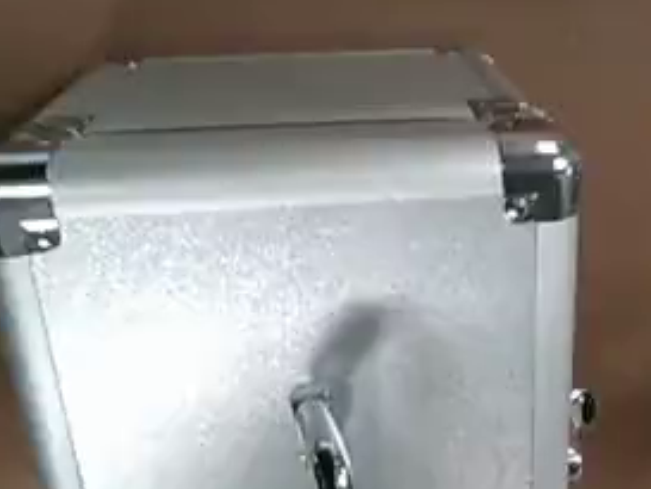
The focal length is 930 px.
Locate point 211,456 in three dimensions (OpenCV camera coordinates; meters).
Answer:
(-0.032, 0.060, 0.267)

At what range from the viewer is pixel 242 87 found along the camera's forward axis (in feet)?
1.048

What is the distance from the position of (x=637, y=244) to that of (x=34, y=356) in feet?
0.900

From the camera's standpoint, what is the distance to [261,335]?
0.255 m

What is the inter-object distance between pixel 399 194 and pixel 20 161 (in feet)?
0.307

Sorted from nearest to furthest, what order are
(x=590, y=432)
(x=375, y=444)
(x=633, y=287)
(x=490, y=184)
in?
(x=490, y=184) < (x=375, y=444) < (x=633, y=287) < (x=590, y=432)

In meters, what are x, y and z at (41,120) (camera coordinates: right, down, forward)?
(-0.078, -0.034, 0.281)

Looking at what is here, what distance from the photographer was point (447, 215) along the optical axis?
0.804 feet

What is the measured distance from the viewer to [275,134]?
0.257 meters

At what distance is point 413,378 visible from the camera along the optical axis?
0.855 feet

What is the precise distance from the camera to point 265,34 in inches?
15.05

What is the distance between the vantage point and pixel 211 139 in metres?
0.255

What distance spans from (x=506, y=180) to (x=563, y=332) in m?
0.050

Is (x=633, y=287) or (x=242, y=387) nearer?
(x=242, y=387)

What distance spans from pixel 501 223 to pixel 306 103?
7.9cm

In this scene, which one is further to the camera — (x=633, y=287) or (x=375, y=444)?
(x=633, y=287)

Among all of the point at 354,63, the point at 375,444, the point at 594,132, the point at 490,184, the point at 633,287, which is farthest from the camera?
the point at 633,287

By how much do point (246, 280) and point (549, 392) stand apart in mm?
93

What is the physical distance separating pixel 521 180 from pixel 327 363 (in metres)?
0.073

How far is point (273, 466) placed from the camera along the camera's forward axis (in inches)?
10.60

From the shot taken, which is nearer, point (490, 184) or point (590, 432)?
point (490, 184)

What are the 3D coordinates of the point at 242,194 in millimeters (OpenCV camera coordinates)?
(-20, -12, 243)

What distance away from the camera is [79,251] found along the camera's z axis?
0.806ft
